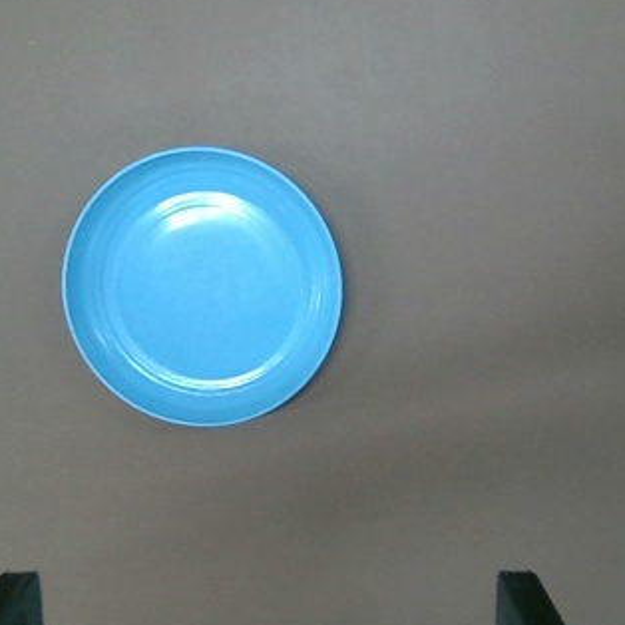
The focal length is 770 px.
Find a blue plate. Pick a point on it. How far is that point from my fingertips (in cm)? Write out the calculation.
Where the fingertips would meet: pixel (272, 589), depth ≈ 16.4 cm
Blue plate: pixel (202, 269), depth ≈ 56.1 cm
Ahead = object depth - fingertip depth = 56.1 - 16.4 = 39.7 cm
Right of the fingertips ≈ -7.6 cm
Down from the fingertips ≈ -8.2 cm
Total distance = √(ahead² + right² + down²) = √(39.7² + (-7.6)² + (-8.2)²) = 41.2 cm
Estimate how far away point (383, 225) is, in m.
0.56
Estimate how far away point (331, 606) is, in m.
0.59
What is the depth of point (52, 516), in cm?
59.1
